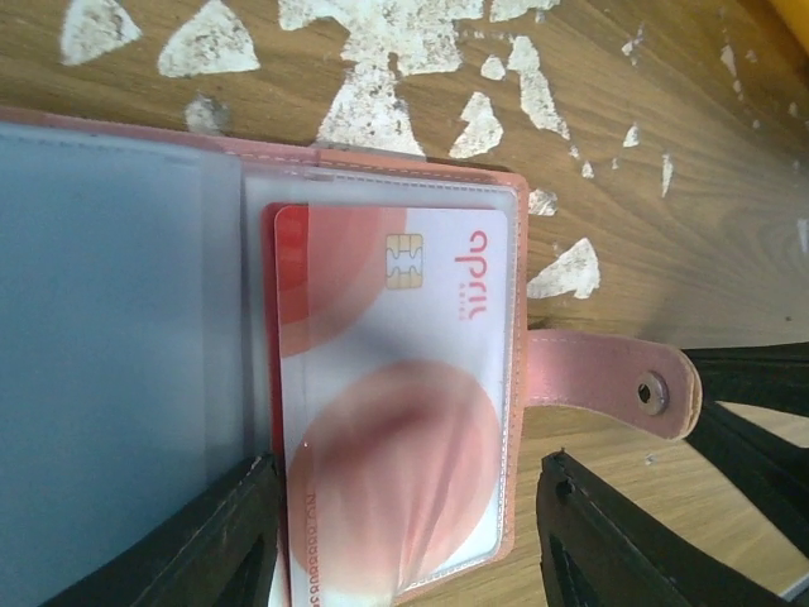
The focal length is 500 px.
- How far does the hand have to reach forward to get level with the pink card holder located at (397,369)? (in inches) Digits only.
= 0.6
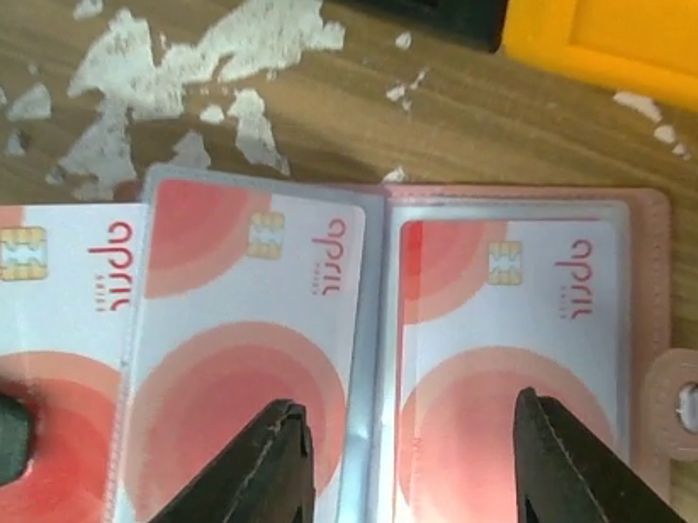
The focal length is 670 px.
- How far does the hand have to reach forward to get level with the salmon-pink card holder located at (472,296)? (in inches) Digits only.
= 2.8
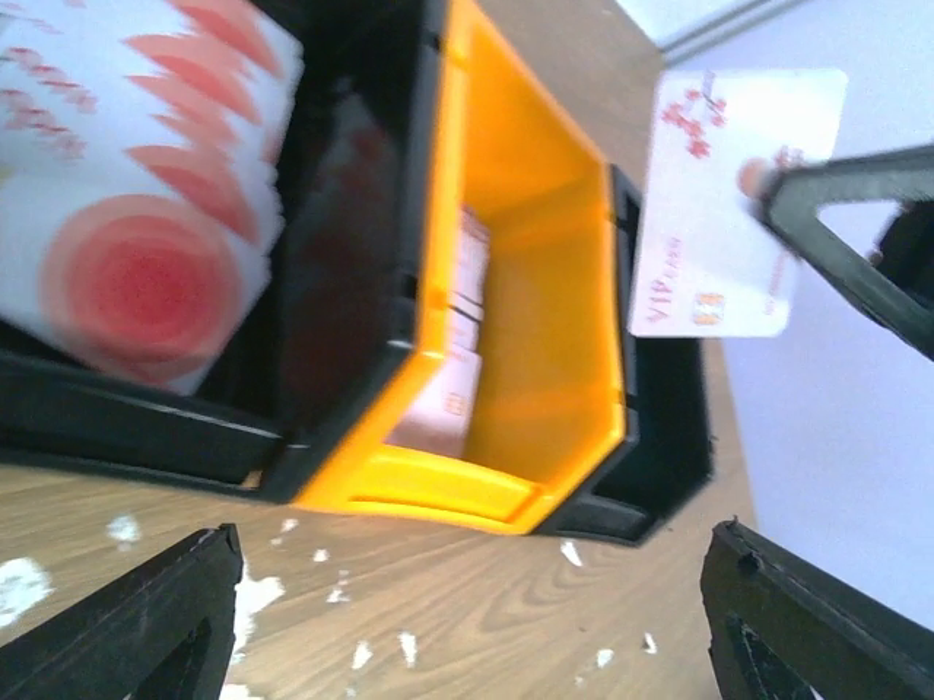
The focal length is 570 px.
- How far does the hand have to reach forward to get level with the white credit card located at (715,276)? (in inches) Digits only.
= 4.6
